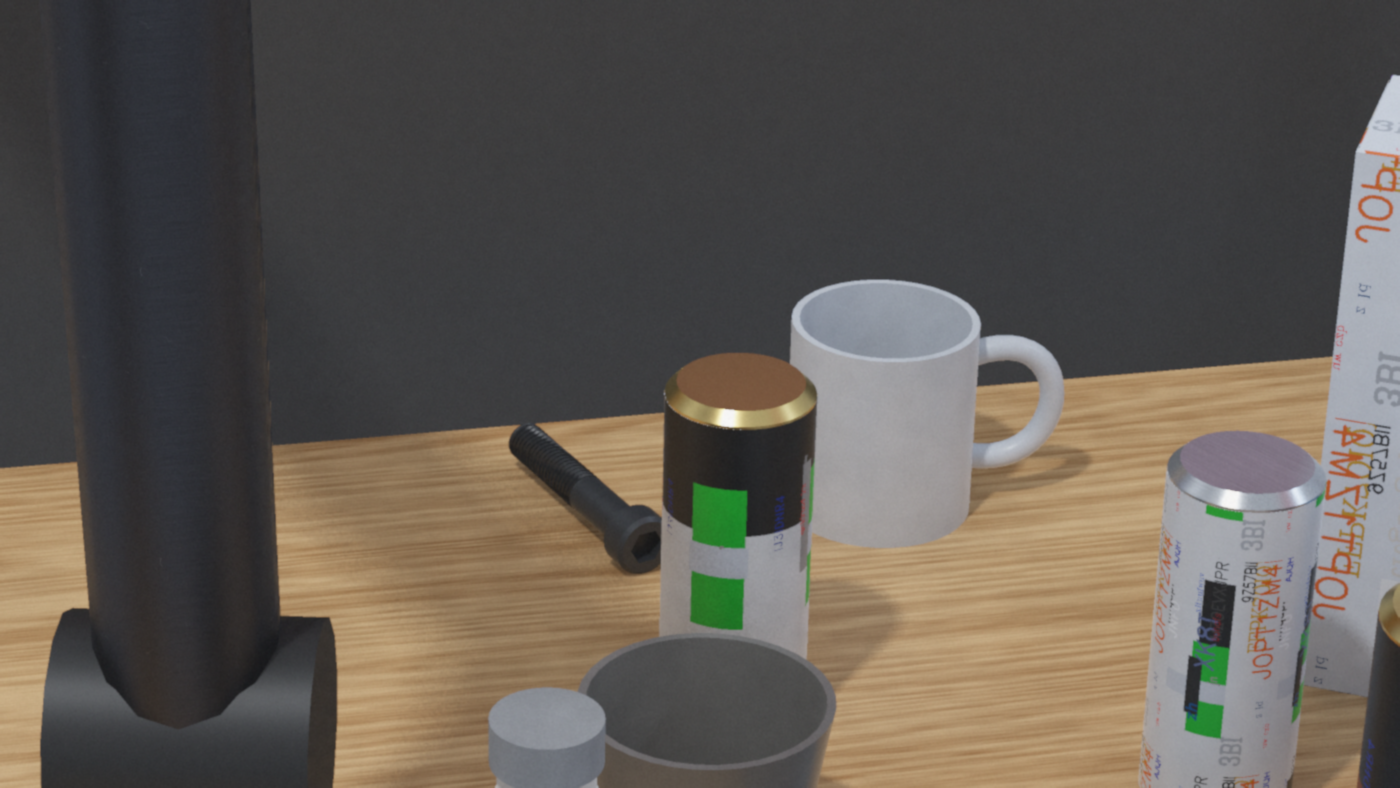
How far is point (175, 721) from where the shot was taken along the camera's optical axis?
107.4 cm

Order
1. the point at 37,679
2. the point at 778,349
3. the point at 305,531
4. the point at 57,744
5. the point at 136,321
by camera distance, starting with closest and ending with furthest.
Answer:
1. the point at 136,321
2. the point at 57,744
3. the point at 37,679
4. the point at 305,531
5. the point at 778,349

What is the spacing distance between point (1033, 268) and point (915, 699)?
0.411 meters

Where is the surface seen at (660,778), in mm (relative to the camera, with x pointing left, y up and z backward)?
(13, -122, -1174)

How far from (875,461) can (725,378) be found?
166 millimetres

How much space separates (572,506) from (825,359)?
119mm

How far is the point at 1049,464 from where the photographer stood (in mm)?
1518

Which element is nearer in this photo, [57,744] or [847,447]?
[57,744]

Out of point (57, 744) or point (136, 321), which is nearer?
point (136, 321)

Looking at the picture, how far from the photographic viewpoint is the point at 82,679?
3.542 feet

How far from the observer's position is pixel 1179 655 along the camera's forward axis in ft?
4.102

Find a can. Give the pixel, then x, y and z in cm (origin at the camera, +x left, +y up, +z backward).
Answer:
[738,499], at (-1.3, -3.6, -127.2)

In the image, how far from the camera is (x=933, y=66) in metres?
1.660

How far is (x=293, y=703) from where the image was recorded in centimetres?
107.6

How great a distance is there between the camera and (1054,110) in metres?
1.684

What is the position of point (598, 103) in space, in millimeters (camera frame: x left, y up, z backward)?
(45, 128, -1632)

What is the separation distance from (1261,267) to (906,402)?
377 mm

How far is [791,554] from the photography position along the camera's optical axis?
4.237 ft
